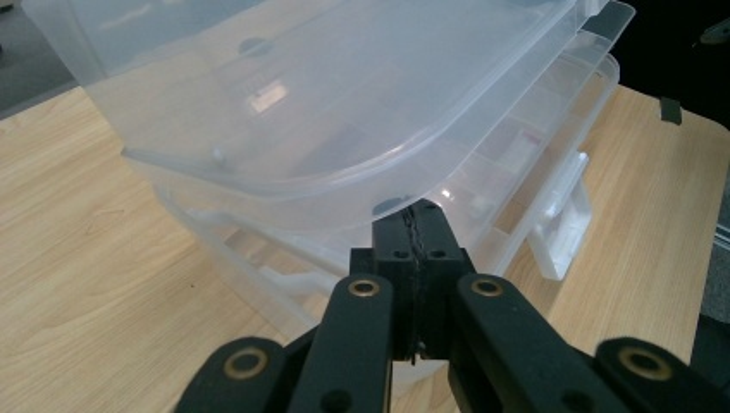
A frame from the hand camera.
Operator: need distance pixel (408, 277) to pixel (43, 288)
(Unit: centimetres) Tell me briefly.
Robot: 31.0 centimetres
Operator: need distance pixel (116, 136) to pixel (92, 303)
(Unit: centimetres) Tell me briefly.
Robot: 18.1 centimetres
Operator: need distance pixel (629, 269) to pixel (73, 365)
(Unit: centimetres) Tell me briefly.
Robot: 40.6 centimetres
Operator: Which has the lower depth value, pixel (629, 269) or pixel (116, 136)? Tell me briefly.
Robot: Pixel (629, 269), I think.
